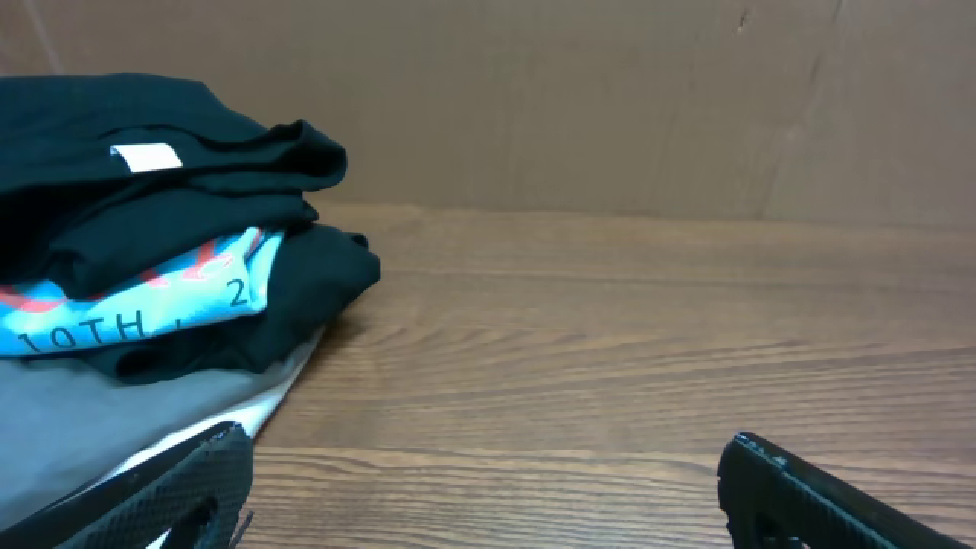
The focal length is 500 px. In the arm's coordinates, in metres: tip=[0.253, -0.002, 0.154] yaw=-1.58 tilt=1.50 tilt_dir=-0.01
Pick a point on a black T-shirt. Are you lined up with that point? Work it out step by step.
Black T-shirt: at (138, 168)
Where the gripper would land, going straight down: below the picture
Gap right in the picture ≈ -0.191 m
Gap up in the picture ≈ 0.194 m
Picture right, in the arm's axes = (cos(yaw), sin(yaw)) = (cos(-1.58), sin(-1.58)) = (-0.009, -1.000)
Picture up, in the arm's axes = (-sin(yaw), cos(yaw)) = (1.000, -0.009)
Move = gap right × picture right + gap up × picture up = -0.191 × (-0.009, -1.000) + 0.194 × (1.000, -0.009) = (0.196, 0.189) m
Goal = tip + move = (0.253, -0.002) + (0.196, 0.189) = (0.449, 0.187) m
Distance to move = √(0.196² + 0.189²) = 0.272 m
Lined up (within 0.02 m)? 0.272 ≥ 0.02, so no
